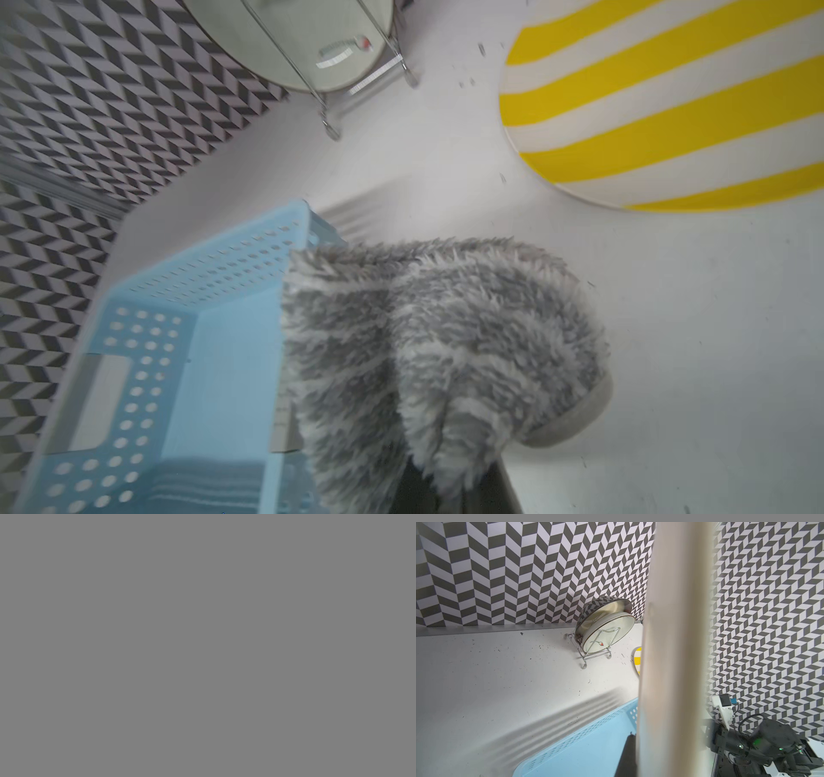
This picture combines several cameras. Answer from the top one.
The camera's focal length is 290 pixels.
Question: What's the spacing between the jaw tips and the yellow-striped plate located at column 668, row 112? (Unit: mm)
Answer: Roughly 235 millimeters.

